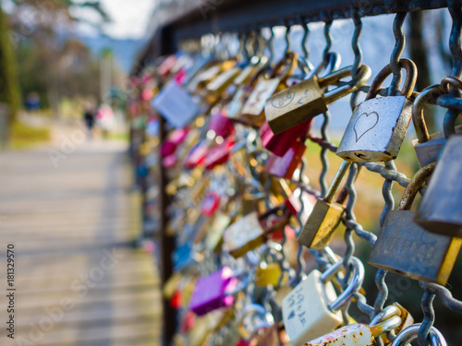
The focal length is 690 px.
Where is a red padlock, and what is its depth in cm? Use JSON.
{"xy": [283, 137], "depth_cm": 45.5}
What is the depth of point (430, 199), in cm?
30.0
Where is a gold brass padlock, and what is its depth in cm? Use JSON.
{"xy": [310, 99], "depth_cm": 40.8}
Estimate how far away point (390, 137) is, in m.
0.343
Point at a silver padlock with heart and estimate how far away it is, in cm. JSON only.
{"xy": [380, 121], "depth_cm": 35.0}
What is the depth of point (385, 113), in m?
0.350
